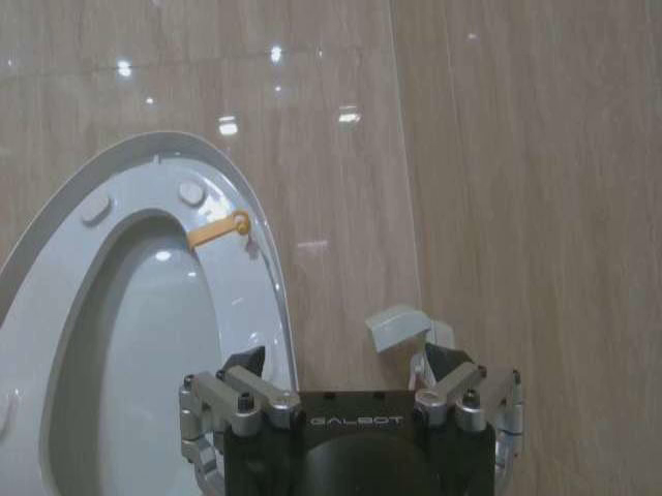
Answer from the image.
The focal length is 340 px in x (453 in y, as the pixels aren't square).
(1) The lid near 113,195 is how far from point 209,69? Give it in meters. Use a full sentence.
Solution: The distance from point 209,69 to the lid near 113,195 is 0.389 m.
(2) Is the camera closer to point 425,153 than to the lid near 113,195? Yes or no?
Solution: no
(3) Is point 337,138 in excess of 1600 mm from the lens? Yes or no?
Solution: no
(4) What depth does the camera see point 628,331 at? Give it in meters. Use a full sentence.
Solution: From the viewpoint of this photo, point 628,331 is 0.300 m away.
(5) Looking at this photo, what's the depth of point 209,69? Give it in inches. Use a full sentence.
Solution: Measured from the camera, point 209,69 is 30.0 in away.
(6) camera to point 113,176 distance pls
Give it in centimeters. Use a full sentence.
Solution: Point 113,176 has a depth from the camera of 50.9 cm.
